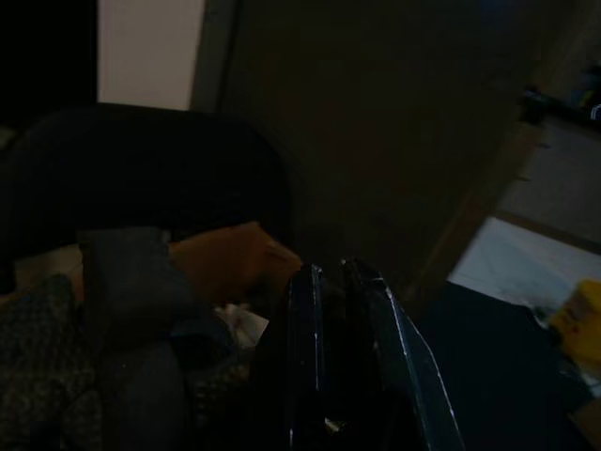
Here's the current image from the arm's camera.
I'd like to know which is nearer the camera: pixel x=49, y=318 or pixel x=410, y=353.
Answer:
pixel x=410, y=353
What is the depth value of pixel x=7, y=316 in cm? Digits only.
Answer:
10.8
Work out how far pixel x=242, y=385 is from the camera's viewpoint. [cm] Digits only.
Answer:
8.5
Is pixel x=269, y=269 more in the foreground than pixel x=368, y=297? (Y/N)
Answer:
N
